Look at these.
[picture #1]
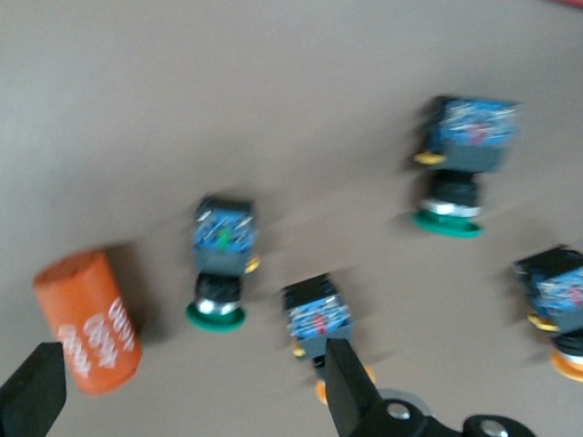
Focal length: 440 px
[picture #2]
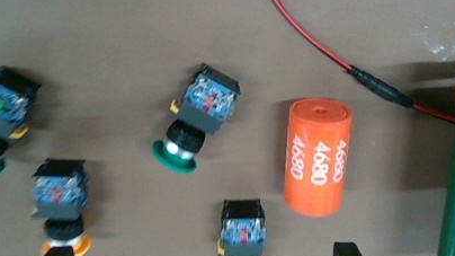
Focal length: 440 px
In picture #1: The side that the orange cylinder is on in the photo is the left.
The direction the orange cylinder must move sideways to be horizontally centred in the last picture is left.
